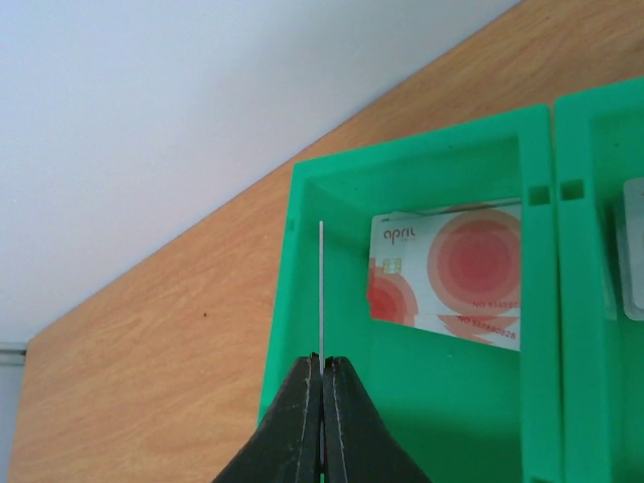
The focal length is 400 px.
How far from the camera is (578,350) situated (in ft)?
0.367

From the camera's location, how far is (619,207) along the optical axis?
16.8cm

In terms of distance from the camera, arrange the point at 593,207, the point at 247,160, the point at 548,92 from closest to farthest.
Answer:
the point at 593,207
the point at 548,92
the point at 247,160

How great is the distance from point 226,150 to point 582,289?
26.5cm

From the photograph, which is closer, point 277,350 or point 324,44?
point 277,350

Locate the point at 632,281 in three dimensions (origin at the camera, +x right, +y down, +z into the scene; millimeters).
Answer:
(125, 17, 156)

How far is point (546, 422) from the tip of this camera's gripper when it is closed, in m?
0.069

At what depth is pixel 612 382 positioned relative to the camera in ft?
0.406

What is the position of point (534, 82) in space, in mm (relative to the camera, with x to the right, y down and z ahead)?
(122, -88, 221)

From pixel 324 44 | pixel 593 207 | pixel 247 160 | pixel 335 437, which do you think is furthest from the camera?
pixel 247 160

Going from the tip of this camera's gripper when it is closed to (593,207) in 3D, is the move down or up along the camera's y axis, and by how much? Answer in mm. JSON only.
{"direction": "up", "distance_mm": 43}

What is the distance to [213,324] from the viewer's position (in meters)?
0.337

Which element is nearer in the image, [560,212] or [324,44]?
[560,212]

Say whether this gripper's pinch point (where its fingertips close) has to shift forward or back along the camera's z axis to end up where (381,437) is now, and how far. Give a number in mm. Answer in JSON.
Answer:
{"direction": "back", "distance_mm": 37}

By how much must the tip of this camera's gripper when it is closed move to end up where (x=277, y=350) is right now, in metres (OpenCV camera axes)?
(-0.020, 0.018, 0.087)

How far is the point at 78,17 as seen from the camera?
205mm

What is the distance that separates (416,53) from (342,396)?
25.4 centimetres

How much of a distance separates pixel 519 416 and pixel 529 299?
8.8 cm

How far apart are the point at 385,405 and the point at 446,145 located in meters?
0.146

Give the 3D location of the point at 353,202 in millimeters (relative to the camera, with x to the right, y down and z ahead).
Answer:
(20, -21, 228)

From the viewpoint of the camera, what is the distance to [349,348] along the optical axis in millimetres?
220

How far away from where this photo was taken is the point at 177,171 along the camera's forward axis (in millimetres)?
328

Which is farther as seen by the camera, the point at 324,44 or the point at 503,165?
the point at 324,44

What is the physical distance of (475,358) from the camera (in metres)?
0.198

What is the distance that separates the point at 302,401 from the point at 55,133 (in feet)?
0.937

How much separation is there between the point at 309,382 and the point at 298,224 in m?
0.124

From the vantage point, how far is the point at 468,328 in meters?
0.192
